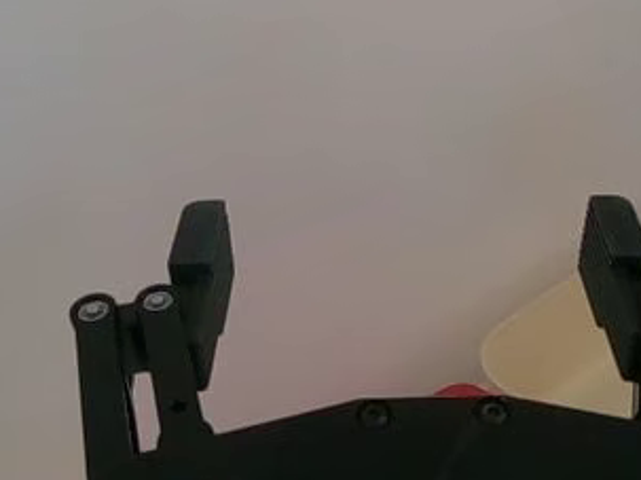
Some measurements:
**Question:** depth of the point at [163, 240]
In m, please.
**Answer:** Close to 0.428 metres.

**Question:** which one is more distant the point at [191, 72] or the point at [510, 189]
**Answer:** The point at [510, 189] sits farther back.

**Question:** Distance of the point at [373, 256] from the lens? In m, please.
**Answer:** That's 0.521 metres.

**Question:** How far is the point at [430, 356] away from the point at [176, 45]? In m, please.
**Answer:** Close to 0.285 metres.

**Question:** Give me the range from the camera to the point at [430, 356]. In m, please.
**Answer:** Somewhere near 0.577 metres.

